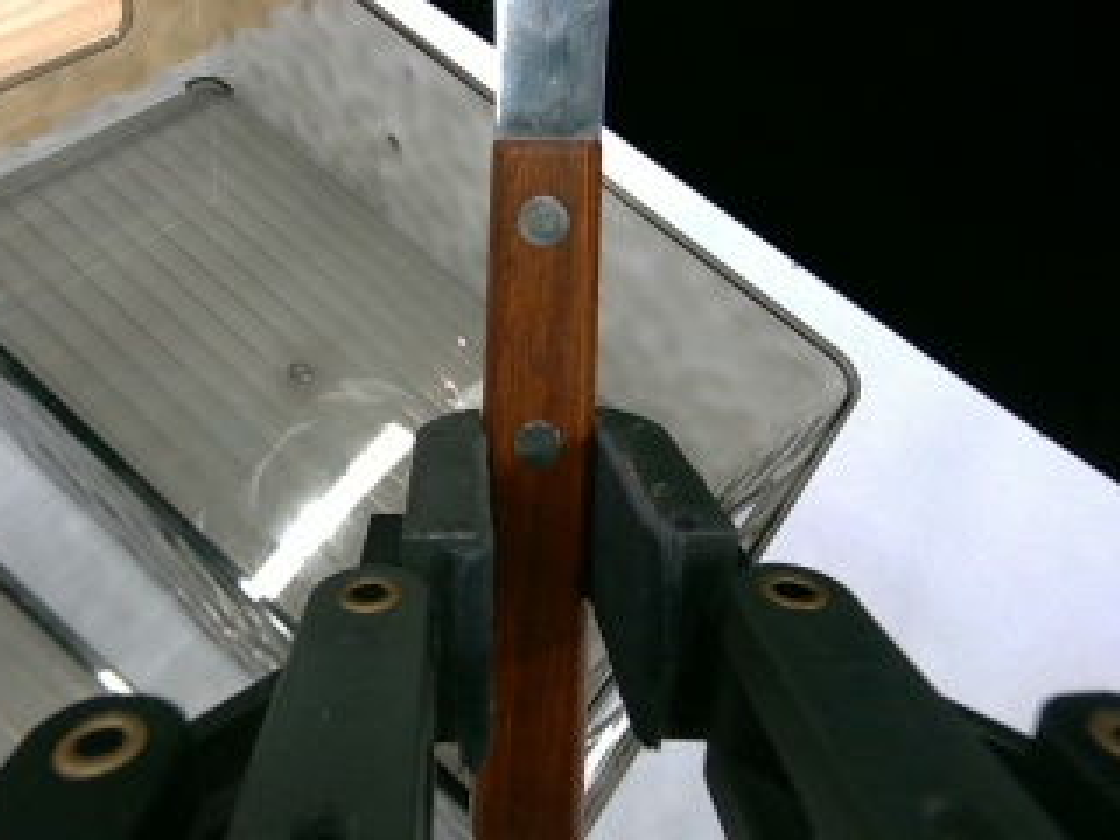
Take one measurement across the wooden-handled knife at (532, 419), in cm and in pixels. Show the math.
Real size: about 1.3 cm
Edge pixels: (483, 418), (591, 421)
Apparent size = sqrt((591 - 483)^2 + (421 - 418)^2) = 108 px
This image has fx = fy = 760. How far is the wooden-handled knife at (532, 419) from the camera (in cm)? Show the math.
Depth = focal length * real size / apparent size = 760 * 1.3 / 108 = 9.1 cm
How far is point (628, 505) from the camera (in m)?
0.08
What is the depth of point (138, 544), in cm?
19.7
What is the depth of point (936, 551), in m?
0.28
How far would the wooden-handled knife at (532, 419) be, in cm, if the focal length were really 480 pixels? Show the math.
Depth = focal length * real size / apparent size = 480 * 1.3 / 108 = 5.8 cm
